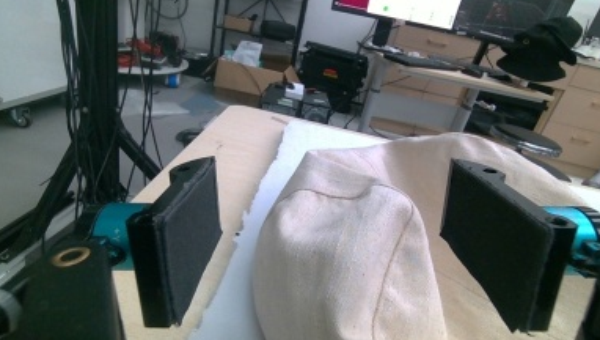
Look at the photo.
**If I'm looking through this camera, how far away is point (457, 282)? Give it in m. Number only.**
0.20

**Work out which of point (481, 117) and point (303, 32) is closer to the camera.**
point (481, 117)

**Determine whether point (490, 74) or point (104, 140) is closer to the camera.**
point (104, 140)

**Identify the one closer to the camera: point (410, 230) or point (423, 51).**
point (410, 230)

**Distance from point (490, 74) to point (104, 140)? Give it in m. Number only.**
1.82

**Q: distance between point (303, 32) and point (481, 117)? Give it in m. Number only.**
1.76

